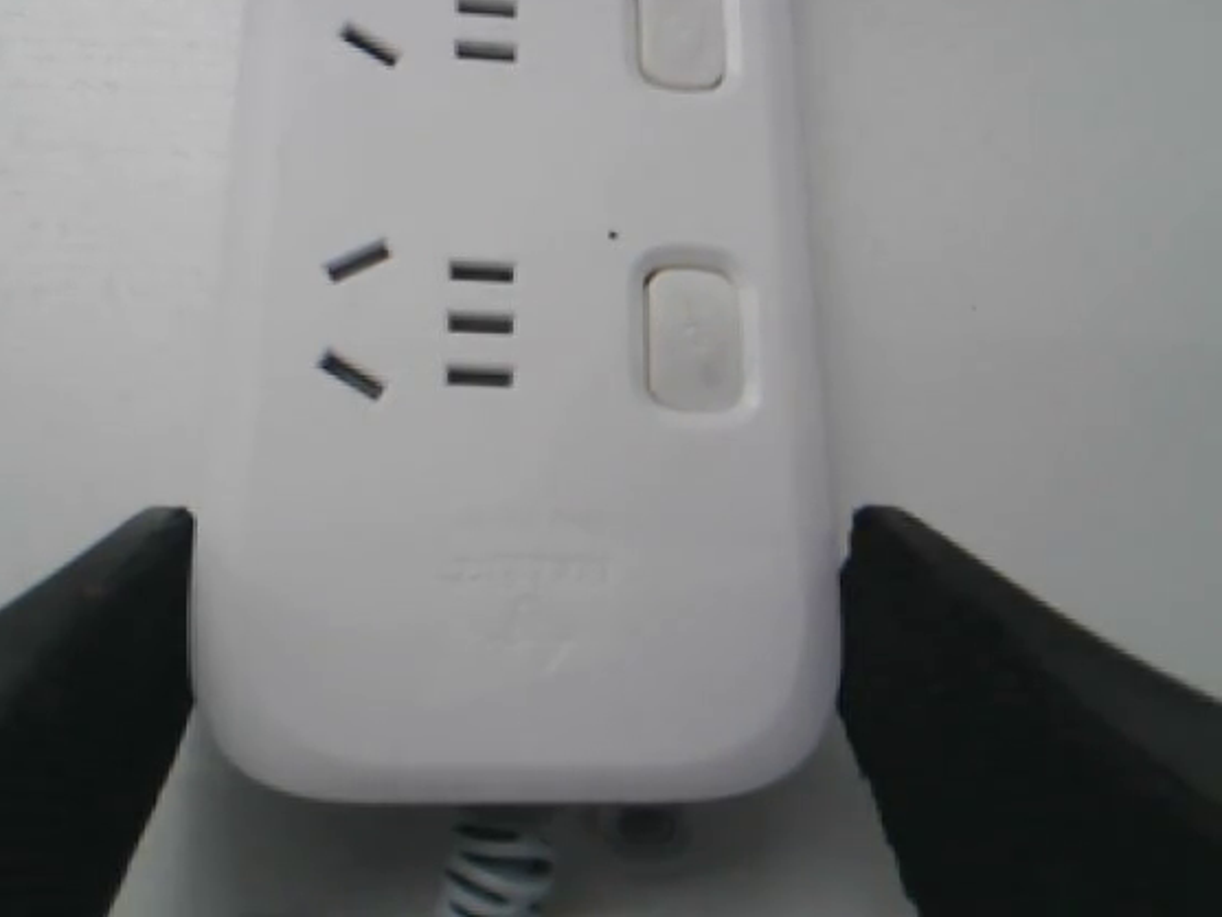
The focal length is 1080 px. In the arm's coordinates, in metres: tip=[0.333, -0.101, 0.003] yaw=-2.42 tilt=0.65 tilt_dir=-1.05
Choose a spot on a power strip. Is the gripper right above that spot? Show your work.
Power strip: pixel (521, 459)
Where the gripper would land: (530, 629)
Error right in the picture ≈ -0.003 m
Error up in the picture ≈ 0.018 m
Picture right, in the arm's axes = (cos(yaw), sin(yaw)) = (cos(-2.42), sin(-2.42)) = (-0.751, -0.661)
Picture up, in the arm's axes = (-sin(yaw), cos(yaw)) = (0.661, -0.751)
Move = error right * picture right + error up * picture up = -0.003 * (-0.751, -0.661) + 0.018 * (0.661, -0.751) = (0.014, -0.012) m
New position = tip + move = (0.333, -0.101) + (0.014, -0.012) = (0.347, -0.113) m
Length of the move = sqrt(0.014^2 + (-0.012)^2) = 0.018 m
Lined up (within 0.02 m)? 0.018 < 0.02, so yes
